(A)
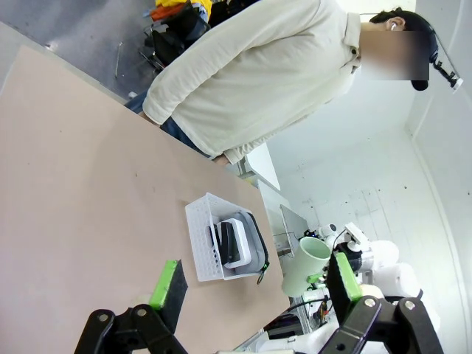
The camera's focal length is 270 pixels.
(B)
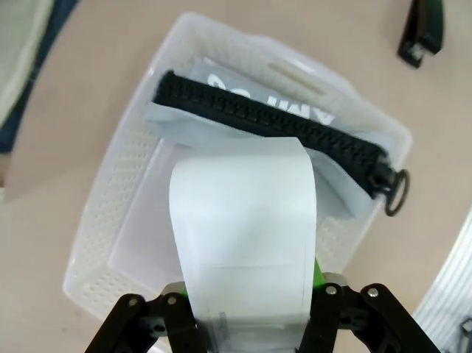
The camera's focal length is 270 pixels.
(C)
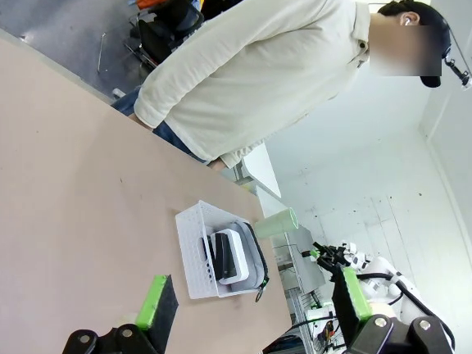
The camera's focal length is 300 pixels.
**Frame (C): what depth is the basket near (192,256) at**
Around 60.9cm.

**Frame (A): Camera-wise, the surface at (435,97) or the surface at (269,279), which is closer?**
The surface at (269,279), I think.

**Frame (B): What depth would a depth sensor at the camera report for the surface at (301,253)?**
The depth is 8.6cm.

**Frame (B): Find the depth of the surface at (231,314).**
It's roughly 9.5cm from the lens.

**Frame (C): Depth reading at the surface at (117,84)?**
Approximately 220.6cm.

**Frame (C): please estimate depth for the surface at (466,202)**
The surface at (466,202) sits about 280.4cm away.

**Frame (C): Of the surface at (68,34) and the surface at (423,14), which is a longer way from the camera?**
The surface at (68,34), I'd say.

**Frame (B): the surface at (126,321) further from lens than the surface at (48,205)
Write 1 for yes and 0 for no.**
0

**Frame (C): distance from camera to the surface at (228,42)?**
The camera is 59.8cm from the surface at (228,42).

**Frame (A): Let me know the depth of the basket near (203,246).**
61.1cm or so.

